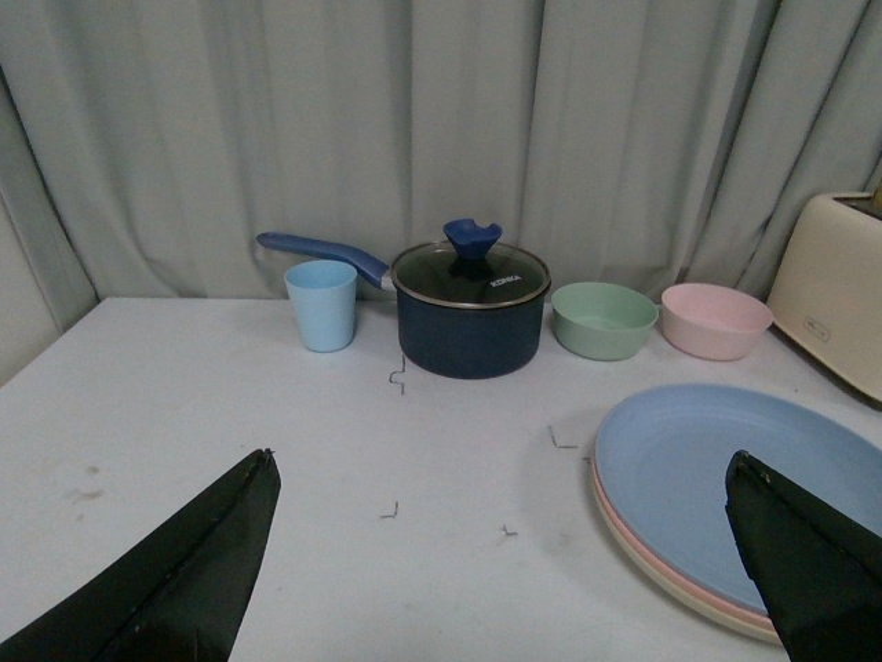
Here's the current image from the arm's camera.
| fingertip approach offset of the light blue plate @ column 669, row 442 | 11.3 in |
| fingertip-to-light blue plate lateral offset | 7.4 in to the right |
